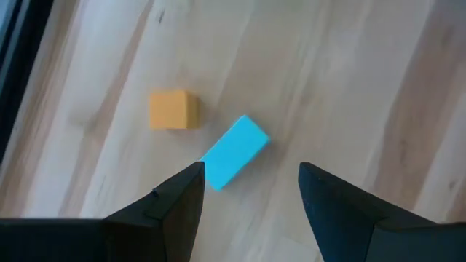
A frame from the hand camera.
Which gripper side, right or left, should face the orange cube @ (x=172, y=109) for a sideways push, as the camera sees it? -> left
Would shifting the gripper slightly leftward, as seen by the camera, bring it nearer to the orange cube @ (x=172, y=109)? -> yes
